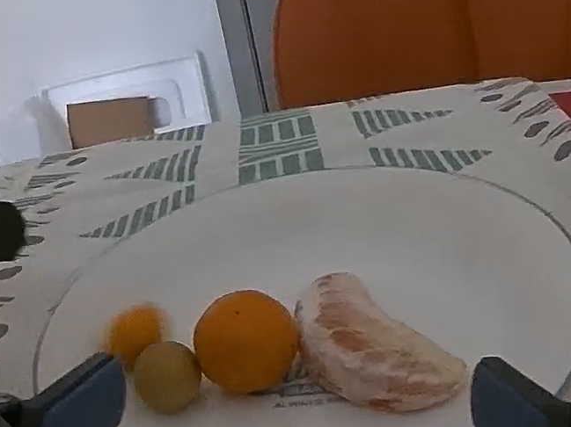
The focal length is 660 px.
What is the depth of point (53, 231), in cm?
40.1
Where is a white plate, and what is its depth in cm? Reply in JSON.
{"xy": [463, 258], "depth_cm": 26.5}
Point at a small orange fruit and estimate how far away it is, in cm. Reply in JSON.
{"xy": [141, 326], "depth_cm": 23.3}
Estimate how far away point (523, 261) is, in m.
0.241
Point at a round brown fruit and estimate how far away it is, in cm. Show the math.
Pixel: (165, 370)
Edges: (151, 345), (183, 409)
Span in pixels = √((183 − 151)² + (409 − 345)²) = 72 px
Real span ≈ 2.5 cm
Depth = focal length × real span ÷ span in pixels = 660 × 2.5 ÷ 72 = 22.9 cm
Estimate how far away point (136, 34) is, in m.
1.653
